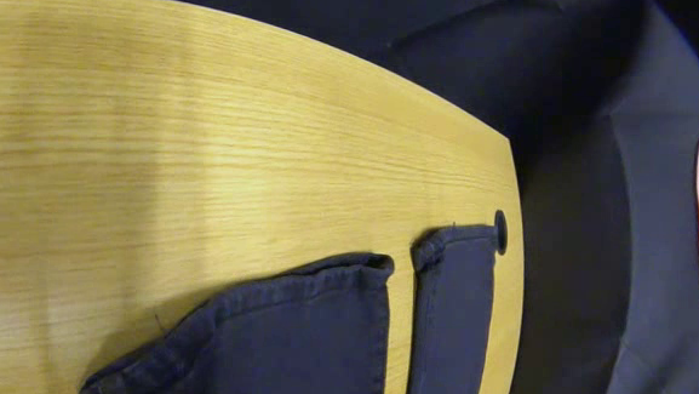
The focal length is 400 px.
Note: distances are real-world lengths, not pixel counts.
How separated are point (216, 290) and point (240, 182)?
5.7 cm

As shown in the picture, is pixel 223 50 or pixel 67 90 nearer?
pixel 67 90

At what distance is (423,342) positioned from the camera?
29.5 centimetres

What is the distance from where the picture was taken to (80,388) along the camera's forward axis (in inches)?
3.81

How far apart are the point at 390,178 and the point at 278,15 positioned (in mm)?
472

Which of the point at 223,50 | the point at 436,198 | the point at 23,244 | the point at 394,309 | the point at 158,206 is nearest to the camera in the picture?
the point at 23,244

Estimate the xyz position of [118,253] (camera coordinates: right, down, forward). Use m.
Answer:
(-0.084, 0.022, 0.121)

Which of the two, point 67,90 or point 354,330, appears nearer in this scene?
point 67,90

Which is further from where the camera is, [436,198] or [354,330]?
[436,198]

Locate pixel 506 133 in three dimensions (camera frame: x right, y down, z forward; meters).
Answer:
(0.277, -0.128, 0.619)

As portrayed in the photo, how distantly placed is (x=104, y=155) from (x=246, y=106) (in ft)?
0.261

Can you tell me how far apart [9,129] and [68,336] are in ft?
0.296

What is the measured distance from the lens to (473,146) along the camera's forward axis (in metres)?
0.447

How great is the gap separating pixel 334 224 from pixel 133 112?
0.128m

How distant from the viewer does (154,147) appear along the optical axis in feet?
0.464

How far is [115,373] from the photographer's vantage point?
10.4 centimetres

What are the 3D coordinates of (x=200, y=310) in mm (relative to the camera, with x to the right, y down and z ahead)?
(-58, 51, 139)

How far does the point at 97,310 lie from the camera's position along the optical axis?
110 millimetres

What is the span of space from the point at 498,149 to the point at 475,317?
282 millimetres

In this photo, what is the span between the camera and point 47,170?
0.105 metres

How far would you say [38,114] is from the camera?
0.105 metres

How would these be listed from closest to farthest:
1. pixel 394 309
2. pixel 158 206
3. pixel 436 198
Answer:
1. pixel 158 206
2. pixel 394 309
3. pixel 436 198

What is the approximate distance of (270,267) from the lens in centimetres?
17.9
